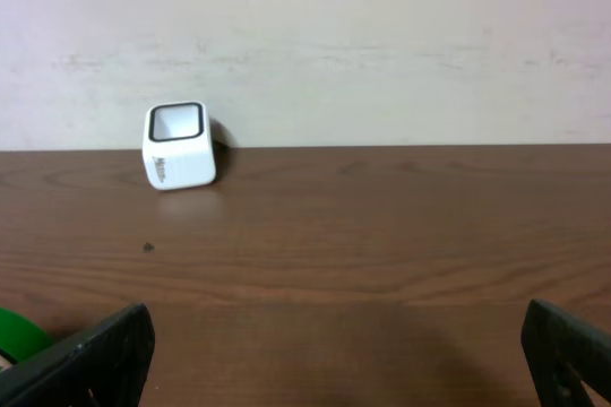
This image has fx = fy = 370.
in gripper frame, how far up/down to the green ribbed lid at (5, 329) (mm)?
It's 98mm down in the gripper's frame.
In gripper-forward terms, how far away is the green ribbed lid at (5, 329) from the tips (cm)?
Roughly 10.3cm ahead of the tips.
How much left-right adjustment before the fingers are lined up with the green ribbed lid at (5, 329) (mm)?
208mm left or so.
